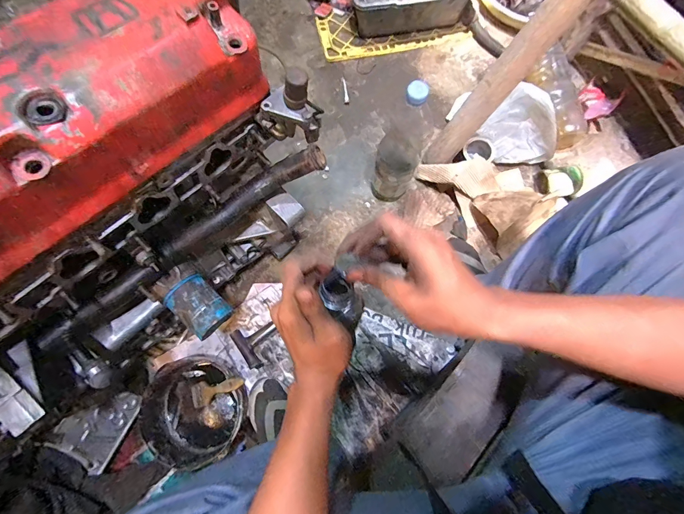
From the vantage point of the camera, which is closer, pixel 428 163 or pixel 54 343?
pixel 54 343

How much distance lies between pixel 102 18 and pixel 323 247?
22.14 inches

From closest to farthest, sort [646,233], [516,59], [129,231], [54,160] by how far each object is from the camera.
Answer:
[54,160] → [646,233] → [129,231] → [516,59]

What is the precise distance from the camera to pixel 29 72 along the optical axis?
0.882 ft

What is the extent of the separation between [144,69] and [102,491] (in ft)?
2.50

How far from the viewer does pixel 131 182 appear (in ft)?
1.11

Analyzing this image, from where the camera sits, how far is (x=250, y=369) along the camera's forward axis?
73.2 centimetres

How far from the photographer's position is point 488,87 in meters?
0.61

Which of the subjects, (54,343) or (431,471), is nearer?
(54,343)

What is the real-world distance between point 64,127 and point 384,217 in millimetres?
264

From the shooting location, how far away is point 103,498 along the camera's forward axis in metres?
0.65

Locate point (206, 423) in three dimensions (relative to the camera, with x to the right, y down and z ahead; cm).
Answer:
(-27.9, 34.3, 70.6)

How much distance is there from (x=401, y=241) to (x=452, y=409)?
1.217 feet

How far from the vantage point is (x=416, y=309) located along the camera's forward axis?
295mm

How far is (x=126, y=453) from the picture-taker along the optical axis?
2.323 feet

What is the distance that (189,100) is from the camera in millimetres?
327

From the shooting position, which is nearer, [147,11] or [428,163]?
[147,11]

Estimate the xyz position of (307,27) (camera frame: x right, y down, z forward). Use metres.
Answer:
(-0.093, -0.611, 0.911)

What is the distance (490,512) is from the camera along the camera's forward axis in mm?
363

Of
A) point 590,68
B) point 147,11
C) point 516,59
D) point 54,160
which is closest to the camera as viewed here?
point 54,160

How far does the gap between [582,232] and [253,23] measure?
0.94 m

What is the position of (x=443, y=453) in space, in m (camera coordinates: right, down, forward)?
(0.152, 0.294, 0.513)

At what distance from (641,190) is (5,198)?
22.43 inches
